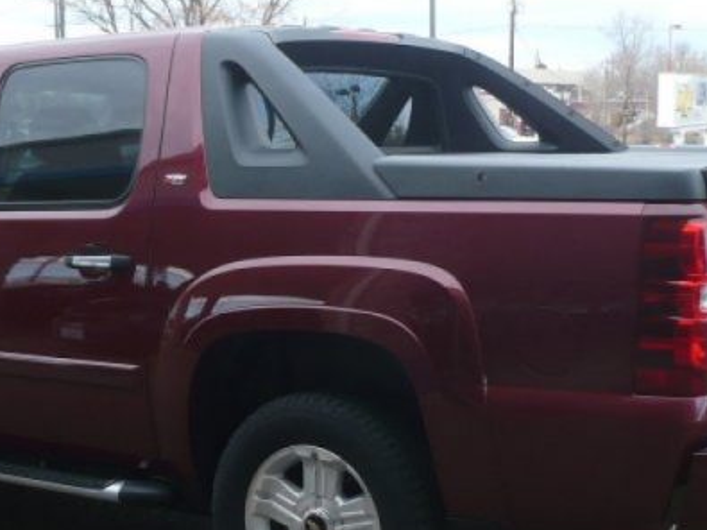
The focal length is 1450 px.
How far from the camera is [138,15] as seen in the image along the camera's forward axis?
30429mm

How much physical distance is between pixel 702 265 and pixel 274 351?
150 centimetres

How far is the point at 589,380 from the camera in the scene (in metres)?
3.88

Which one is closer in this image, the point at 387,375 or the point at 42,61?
the point at 387,375

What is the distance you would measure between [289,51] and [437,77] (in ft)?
2.83

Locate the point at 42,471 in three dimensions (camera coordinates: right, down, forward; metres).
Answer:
(-1.11, 0.74, 5.08)

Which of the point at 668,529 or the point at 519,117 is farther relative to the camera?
the point at 519,117

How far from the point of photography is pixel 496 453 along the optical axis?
404cm

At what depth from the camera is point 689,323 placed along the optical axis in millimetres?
3751

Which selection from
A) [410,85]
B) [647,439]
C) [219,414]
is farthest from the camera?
[410,85]

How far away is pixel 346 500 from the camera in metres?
4.37

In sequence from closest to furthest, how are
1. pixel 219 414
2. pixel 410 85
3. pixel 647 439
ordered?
pixel 647 439 → pixel 219 414 → pixel 410 85

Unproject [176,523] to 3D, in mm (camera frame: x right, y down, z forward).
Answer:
(-748, 1093, 6056)

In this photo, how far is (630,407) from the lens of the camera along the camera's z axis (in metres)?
3.83

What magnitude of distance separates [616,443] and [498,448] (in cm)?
34

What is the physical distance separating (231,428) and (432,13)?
29.1 metres

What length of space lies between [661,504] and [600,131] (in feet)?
7.68

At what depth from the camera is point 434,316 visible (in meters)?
4.07

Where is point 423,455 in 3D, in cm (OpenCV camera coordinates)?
(21, 57, 433)

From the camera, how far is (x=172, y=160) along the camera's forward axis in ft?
15.5

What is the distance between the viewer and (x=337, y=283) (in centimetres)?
426

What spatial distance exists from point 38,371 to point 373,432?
1356 mm

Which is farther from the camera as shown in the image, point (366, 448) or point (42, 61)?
point (42, 61)
